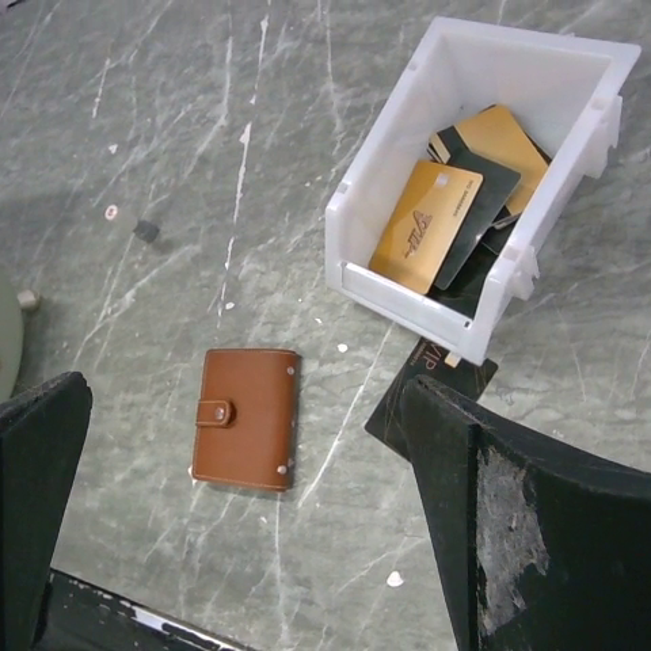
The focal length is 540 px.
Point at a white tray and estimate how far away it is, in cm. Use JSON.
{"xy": [403, 293], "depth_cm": 33.8}
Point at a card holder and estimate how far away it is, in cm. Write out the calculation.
Position in the image: (247, 421)
Edge pixels: (240, 486), (250, 349)
Span in the image = √((250 - 240)² + (486 - 349)²) = 137 px
Physical span ≈ 10.3 cm
Distance = focal length × physical span / span in the image = 540 × 10.3 / 137 = 40.6 cm
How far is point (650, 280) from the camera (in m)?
0.312
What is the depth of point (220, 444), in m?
0.412
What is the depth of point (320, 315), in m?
0.414
